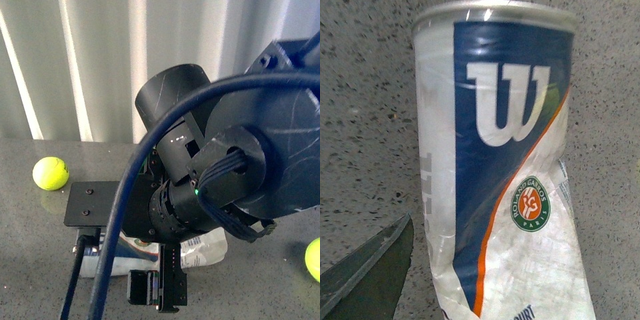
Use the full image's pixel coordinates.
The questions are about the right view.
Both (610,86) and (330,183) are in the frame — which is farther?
(610,86)

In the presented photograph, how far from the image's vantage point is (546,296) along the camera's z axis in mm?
139

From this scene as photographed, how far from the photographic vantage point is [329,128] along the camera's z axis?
14.1 cm

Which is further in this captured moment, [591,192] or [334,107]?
[591,192]

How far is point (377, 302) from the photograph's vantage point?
8.0 cm

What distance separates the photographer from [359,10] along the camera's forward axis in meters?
0.142

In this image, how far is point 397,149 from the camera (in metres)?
0.155

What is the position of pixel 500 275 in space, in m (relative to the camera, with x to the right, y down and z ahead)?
(0.010, 0.054, 0.129)

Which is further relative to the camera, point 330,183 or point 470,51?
point 330,183

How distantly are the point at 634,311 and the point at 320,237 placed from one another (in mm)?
275

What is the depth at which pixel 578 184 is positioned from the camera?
21.4 centimetres

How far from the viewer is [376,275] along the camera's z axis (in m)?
0.079

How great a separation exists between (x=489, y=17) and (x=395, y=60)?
2.98 inches

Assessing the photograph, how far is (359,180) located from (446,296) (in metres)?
0.074

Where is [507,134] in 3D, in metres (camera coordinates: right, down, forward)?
(0.011, -0.010, 0.107)

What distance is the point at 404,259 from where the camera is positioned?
0.312 ft

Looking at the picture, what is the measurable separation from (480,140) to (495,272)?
0.212ft
